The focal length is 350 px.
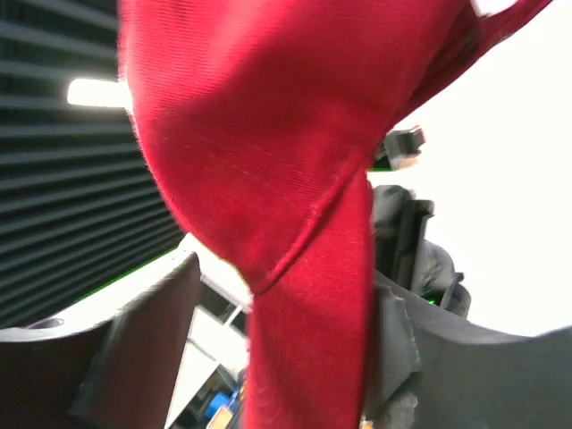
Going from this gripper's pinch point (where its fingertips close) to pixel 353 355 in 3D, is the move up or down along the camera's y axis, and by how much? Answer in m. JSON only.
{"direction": "down", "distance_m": 0.025}

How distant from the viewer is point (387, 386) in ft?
0.303

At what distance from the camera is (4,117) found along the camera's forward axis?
1.681m

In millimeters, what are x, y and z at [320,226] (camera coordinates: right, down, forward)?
(10, 2, 105)

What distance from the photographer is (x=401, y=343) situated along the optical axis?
0.265 feet

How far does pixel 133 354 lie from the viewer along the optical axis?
89mm

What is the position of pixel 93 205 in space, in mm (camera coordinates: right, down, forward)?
(-1373, -105, 2474)

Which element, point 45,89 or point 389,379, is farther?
point 45,89

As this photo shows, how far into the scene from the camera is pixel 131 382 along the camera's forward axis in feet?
0.289

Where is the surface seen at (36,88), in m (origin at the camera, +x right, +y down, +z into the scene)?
(-1.237, -0.647, 1.710)

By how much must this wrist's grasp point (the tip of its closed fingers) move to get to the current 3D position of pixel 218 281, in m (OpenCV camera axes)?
(-0.200, 0.170, 0.918)

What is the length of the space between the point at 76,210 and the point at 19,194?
1.283 feet

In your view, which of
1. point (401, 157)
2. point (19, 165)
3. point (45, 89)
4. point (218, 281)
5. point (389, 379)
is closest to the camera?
point (389, 379)

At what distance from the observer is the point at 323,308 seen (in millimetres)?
109

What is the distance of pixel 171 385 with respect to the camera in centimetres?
11.7

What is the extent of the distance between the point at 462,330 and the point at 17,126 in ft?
7.249

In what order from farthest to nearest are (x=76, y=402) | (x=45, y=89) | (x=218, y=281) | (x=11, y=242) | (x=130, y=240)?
1. (x=130, y=240)
2. (x=11, y=242)
3. (x=45, y=89)
4. (x=218, y=281)
5. (x=76, y=402)

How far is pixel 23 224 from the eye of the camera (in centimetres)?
212.6

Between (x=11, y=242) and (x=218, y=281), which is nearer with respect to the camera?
(x=218, y=281)

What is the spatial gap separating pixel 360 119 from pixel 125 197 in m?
2.907

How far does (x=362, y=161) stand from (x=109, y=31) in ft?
7.083

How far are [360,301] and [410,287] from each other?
6.61 inches

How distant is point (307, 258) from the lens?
0.355ft

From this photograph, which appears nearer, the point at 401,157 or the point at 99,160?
the point at 401,157

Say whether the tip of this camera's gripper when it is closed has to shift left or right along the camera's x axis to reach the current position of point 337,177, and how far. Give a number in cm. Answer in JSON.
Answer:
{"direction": "right", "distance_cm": 2.1}

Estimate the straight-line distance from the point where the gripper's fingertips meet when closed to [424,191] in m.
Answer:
0.701

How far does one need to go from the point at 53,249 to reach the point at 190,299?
9.455 feet
